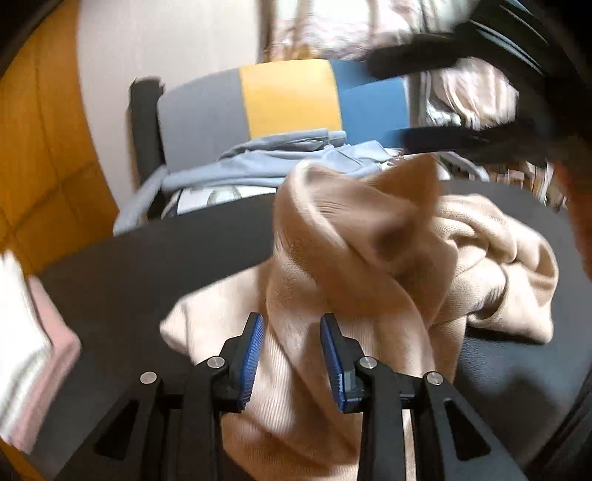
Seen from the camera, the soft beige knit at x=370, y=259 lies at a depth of 12.0cm.
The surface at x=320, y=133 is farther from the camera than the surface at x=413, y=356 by 60.4cm.
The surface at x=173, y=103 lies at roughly 67.1cm from the camera.
